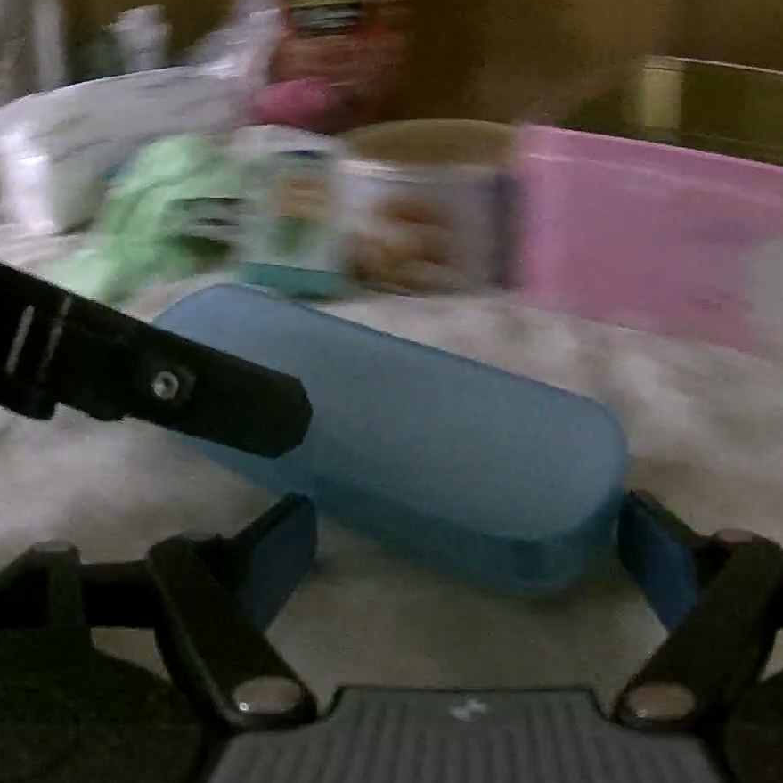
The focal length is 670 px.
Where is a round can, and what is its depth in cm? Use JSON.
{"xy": [419, 187], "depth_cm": 24.4}
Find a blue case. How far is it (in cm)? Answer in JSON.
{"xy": [493, 477], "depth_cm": 11.0}
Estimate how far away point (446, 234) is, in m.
0.251
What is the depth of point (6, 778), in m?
0.036
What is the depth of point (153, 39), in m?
0.544
